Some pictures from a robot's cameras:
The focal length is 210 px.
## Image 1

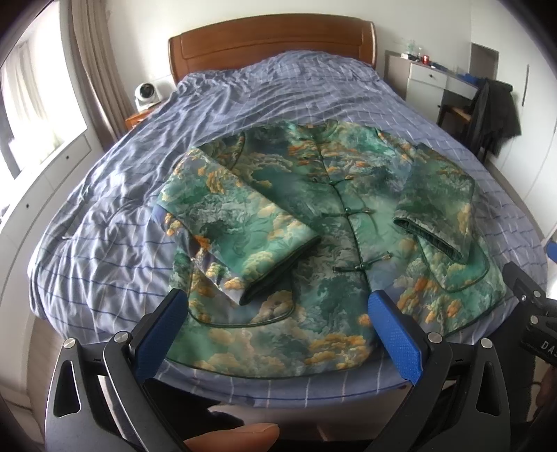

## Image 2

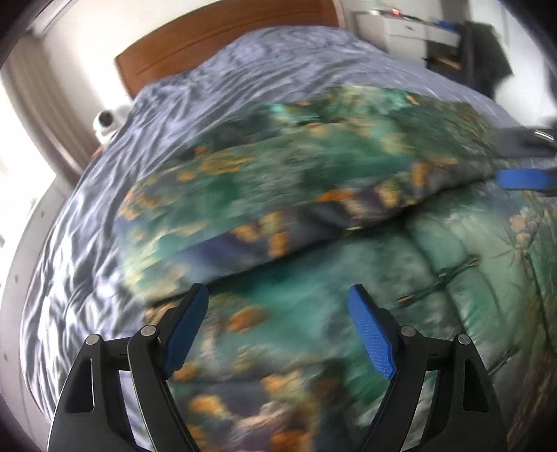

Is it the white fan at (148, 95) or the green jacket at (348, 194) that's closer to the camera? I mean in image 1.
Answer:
The green jacket
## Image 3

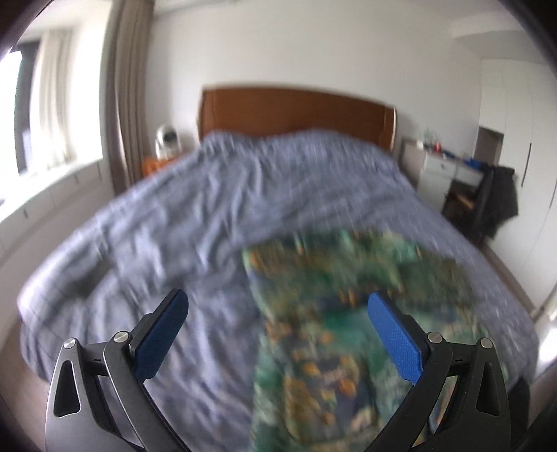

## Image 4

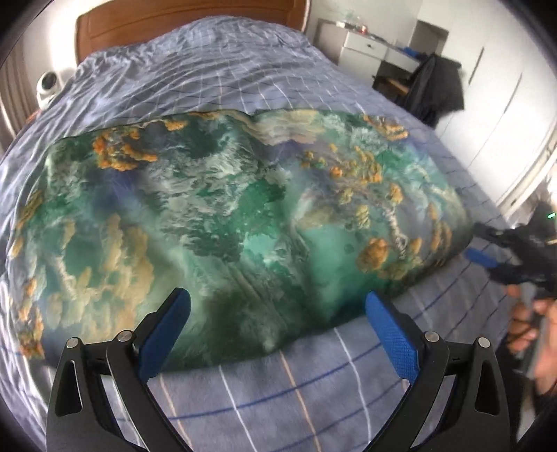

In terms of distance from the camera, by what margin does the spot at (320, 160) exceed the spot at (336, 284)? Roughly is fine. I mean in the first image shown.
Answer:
202 millimeters
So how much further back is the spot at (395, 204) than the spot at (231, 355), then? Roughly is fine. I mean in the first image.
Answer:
114 millimeters
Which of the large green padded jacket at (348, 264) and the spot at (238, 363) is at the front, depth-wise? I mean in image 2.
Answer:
The spot at (238, 363)
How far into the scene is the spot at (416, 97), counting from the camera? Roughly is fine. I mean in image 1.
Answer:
1292 millimeters
